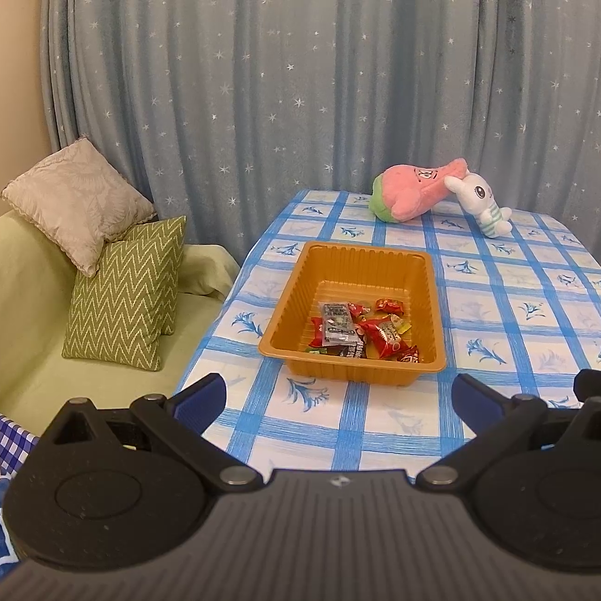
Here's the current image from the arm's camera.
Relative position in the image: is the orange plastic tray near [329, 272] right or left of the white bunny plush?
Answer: Left
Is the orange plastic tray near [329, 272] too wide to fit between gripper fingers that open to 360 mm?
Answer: No
